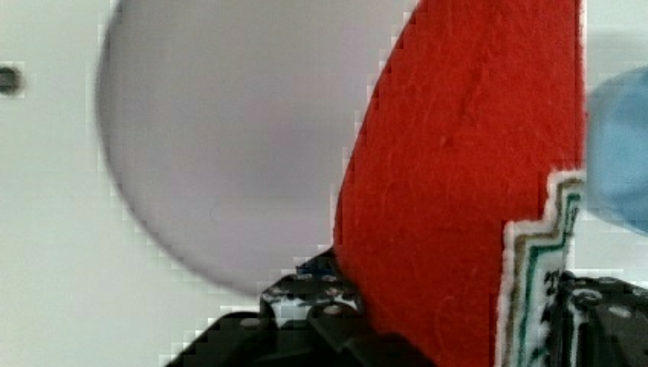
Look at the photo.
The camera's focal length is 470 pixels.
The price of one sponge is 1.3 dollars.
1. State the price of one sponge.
One sponge costs 1.3 dollars.
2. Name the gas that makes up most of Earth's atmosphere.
Nitrogen.
3. I want to know how far the spot at [312, 282] is from the camera. (in cm)
approximately 12.8 centimeters
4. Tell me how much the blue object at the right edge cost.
Can't tell from the photo.
5. How do the spot at [266, 32] and the spot at [213, 343] compare, which is closer to the camera?
the spot at [213, 343]
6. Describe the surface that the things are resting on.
A plain white surface.
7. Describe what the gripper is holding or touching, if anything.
It appears to be holding a red cloth-like item with a patterned, stepped edge.
